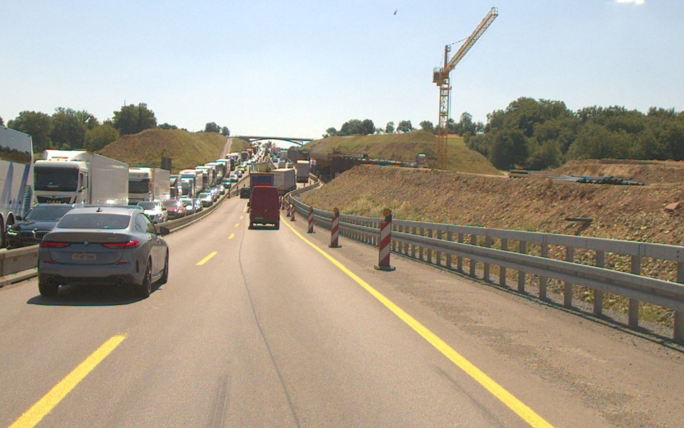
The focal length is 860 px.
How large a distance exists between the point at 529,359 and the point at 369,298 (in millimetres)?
5961

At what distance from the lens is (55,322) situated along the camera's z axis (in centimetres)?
1096

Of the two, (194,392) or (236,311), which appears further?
(236,311)

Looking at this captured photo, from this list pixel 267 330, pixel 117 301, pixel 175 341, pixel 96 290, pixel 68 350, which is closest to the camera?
pixel 68 350

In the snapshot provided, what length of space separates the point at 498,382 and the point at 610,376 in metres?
1.34

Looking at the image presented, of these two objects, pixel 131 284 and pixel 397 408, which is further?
pixel 131 284

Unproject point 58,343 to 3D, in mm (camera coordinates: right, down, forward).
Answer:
(-3151, 1371, 9401)

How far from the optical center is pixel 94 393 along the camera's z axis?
691 cm

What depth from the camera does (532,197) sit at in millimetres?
42875

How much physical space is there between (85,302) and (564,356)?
762 centimetres

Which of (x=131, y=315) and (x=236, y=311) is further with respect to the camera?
(x=236, y=311)

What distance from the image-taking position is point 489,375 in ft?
26.8

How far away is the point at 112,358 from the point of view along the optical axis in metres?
8.50

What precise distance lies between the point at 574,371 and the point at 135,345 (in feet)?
15.1

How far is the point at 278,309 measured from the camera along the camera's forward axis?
12863 millimetres

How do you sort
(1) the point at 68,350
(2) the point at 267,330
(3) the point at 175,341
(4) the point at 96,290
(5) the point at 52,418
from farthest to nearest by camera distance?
(4) the point at 96,290
(2) the point at 267,330
(3) the point at 175,341
(1) the point at 68,350
(5) the point at 52,418

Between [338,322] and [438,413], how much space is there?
16.6 feet

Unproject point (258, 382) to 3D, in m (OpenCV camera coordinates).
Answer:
(-0.73, 1.40, 7.46)

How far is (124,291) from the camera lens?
12694 mm

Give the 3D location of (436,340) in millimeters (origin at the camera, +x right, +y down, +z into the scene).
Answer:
(1119, 1426, 10286)

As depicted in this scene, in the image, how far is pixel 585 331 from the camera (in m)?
11.6

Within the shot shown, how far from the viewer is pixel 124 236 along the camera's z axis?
12.8 meters

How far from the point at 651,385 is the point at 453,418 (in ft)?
8.05
